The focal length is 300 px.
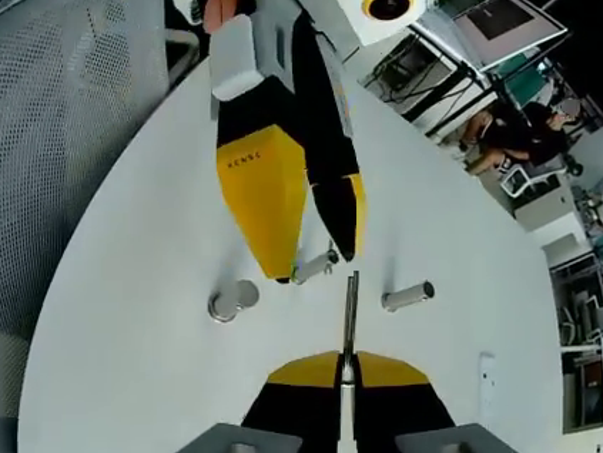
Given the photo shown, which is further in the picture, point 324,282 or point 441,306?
point 441,306

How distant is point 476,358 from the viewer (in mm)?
401

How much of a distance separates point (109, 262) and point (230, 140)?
0.618 ft

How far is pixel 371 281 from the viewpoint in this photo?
35.3 centimetres

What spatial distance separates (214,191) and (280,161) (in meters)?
0.21

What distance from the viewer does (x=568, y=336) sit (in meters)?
2.69

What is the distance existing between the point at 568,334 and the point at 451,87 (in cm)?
421.9

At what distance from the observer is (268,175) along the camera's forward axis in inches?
3.99

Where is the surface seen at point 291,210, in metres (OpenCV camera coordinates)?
(-0.004, -0.006, 0.106)

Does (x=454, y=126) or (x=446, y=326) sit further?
(x=454, y=126)

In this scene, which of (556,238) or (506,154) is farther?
(556,238)

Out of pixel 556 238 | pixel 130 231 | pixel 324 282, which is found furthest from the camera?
pixel 556 238

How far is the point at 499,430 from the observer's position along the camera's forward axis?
0.36 metres

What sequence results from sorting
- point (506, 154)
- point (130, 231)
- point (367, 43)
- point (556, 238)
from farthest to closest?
point (556, 238), point (506, 154), point (130, 231), point (367, 43)

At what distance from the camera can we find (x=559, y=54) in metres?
1.07

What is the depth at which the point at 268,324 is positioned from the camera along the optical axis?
268 mm

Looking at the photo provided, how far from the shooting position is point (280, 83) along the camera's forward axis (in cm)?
10.2

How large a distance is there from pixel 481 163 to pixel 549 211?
63.50 inches

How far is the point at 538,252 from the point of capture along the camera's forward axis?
2.586ft

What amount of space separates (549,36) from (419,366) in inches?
26.66

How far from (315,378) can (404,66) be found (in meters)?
2.82

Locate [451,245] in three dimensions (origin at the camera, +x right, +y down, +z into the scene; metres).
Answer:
(0.261, 0.035, 0.481)

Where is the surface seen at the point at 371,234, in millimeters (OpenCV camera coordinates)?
(91, 10, 386)
